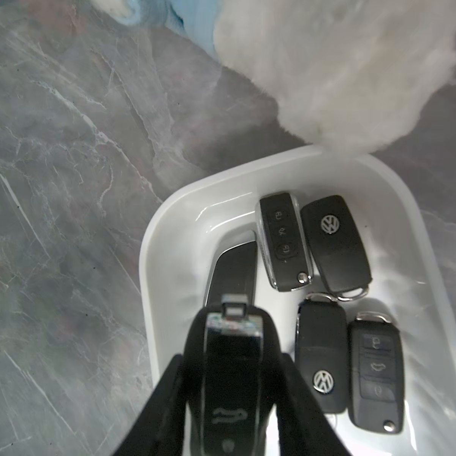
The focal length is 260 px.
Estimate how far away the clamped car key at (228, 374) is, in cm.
8.1
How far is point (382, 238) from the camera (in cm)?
18.2
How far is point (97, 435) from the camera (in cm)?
23.8
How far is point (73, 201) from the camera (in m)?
0.270
